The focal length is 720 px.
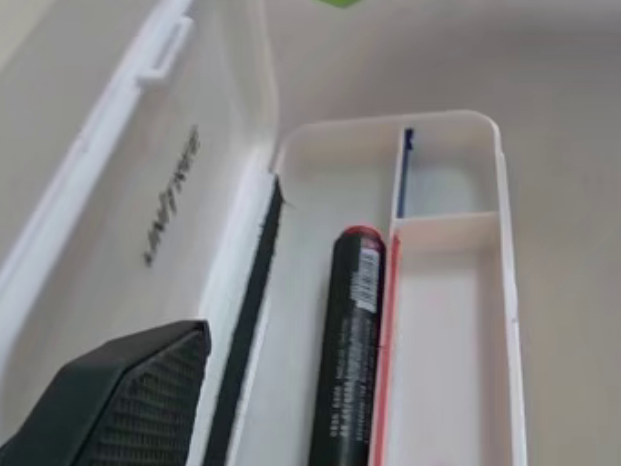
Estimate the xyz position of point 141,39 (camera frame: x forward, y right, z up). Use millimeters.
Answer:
(175, -38, 44)

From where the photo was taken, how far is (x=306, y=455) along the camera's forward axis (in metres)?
0.199

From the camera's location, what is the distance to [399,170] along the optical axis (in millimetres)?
269

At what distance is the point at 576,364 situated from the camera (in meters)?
0.204

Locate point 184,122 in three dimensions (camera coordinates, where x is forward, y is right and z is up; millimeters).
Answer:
(210, -34, 30)

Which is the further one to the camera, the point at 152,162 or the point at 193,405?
the point at 152,162

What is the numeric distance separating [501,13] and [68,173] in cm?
28.0

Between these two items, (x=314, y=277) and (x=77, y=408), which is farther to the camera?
(x=314, y=277)

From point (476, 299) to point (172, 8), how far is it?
122mm

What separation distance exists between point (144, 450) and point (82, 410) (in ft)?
0.035

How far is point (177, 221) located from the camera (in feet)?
0.679

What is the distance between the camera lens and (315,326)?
234 mm

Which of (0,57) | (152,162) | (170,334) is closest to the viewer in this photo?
(170,334)

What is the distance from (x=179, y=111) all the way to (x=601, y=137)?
0.551 feet

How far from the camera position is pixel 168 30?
0.176 m

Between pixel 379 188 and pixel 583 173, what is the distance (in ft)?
0.254

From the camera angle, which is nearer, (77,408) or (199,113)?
(77,408)

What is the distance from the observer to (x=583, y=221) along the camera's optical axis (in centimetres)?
24.7

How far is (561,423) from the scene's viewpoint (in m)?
0.191

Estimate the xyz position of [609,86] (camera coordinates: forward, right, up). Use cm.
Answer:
(30.2, 12.8, 6.3)

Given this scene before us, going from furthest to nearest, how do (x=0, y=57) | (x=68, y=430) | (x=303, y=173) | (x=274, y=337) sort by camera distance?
(x=0, y=57)
(x=303, y=173)
(x=274, y=337)
(x=68, y=430)

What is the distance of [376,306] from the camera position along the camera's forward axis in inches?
8.56

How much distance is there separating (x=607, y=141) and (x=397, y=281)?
0.109 m
